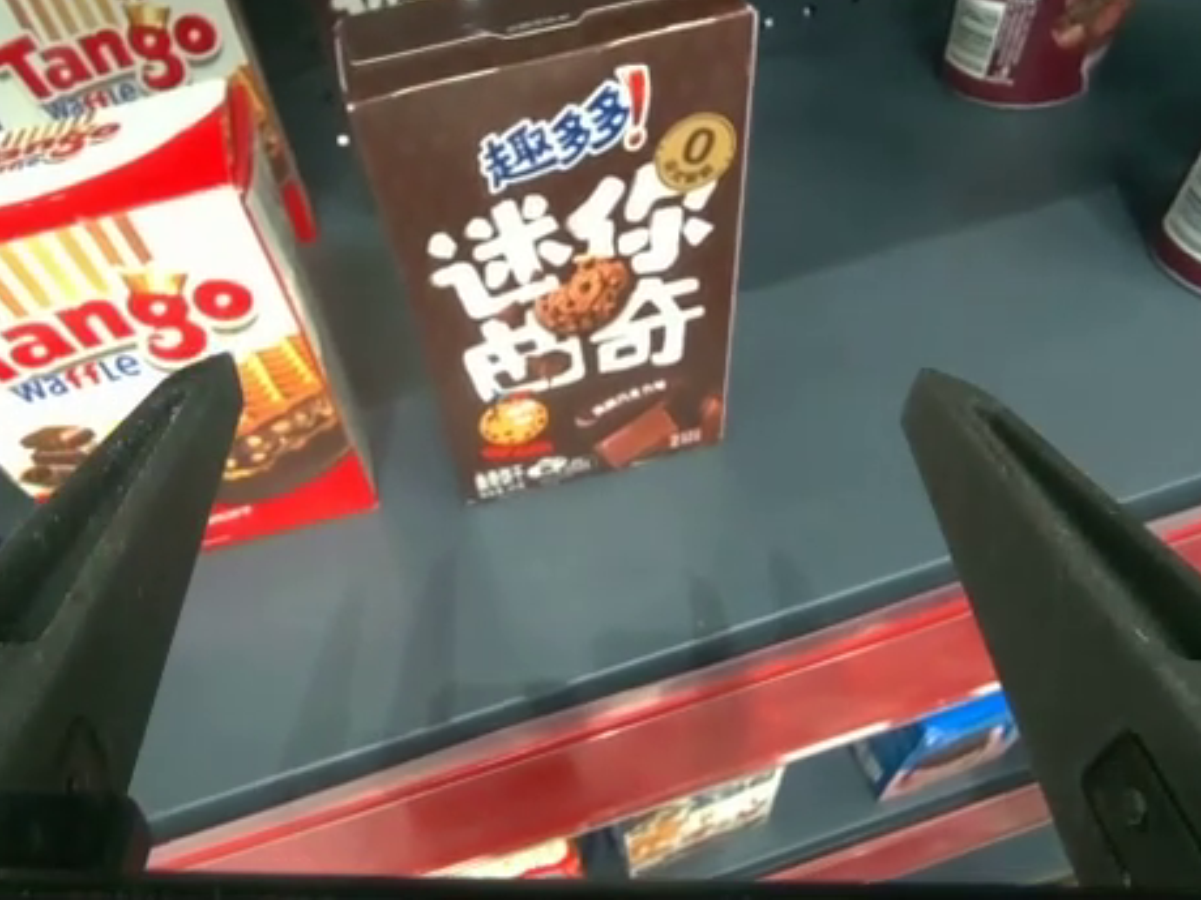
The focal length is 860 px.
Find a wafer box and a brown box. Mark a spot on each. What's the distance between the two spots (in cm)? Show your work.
Wafer box: pixel (87, 327), depth ≈ 21.2 cm
Brown box: pixel (544, 223), depth ≈ 20.9 cm
Difference in the image plane ≈ 11.7 cm
Depth difference = 21.2 − 20.9 = 0.3 cm
Total distance = √(difference in the image plane² + depth difference²) = √(11.7² + 0.3²) = 11.7 cm
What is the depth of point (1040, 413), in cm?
29.0
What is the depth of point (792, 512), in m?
0.279
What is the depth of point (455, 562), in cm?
28.3
